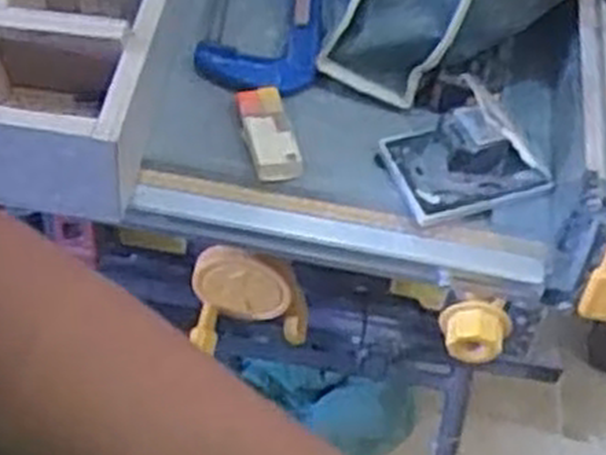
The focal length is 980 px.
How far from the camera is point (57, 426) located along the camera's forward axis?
0.337 metres

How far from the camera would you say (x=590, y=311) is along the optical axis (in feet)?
2.427

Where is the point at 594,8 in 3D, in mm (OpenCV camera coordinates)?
(241, -182, 829)

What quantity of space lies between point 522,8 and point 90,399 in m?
0.588

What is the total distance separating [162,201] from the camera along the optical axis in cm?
79.2

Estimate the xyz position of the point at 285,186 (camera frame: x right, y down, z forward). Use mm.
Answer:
(-15, -33, 790)

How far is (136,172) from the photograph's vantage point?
2.619 feet

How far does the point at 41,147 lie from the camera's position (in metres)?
0.699

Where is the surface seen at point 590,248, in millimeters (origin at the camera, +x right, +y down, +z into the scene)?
(210, 15, 738)

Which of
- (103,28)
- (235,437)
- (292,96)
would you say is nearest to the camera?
(235,437)

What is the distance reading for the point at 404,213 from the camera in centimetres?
78.8

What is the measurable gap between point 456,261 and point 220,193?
0.195 metres

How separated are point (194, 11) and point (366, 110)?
0.660 feet

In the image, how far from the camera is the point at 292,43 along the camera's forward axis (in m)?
0.875

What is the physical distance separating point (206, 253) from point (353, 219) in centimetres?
17.3

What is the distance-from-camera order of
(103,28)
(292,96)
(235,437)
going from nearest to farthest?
(235,437)
(103,28)
(292,96)

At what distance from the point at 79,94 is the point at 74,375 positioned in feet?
1.662

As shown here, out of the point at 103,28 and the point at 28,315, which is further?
the point at 103,28

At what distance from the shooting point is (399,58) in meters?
0.820

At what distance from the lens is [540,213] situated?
0.801 metres

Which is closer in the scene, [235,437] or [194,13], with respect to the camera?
[235,437]

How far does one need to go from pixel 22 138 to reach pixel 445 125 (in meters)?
0.322
